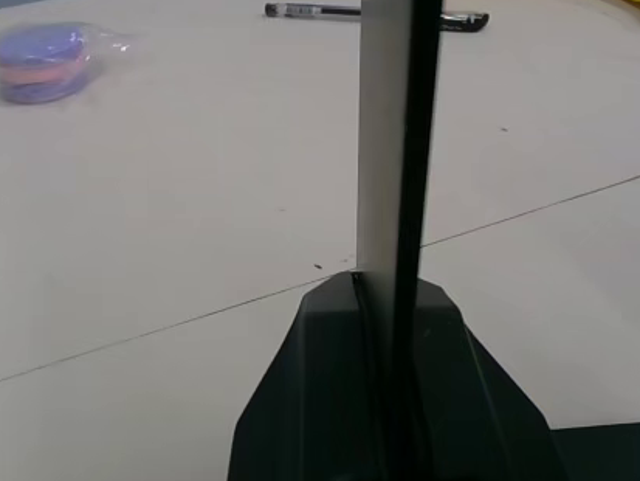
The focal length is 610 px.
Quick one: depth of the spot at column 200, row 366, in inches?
7.1 inches
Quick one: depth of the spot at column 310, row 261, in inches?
8.4 inches
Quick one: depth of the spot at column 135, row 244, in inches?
9.0 inches
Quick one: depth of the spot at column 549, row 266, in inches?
8.0 inches
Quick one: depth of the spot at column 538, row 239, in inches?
8.5 inches
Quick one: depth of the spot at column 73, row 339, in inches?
7.6 inches
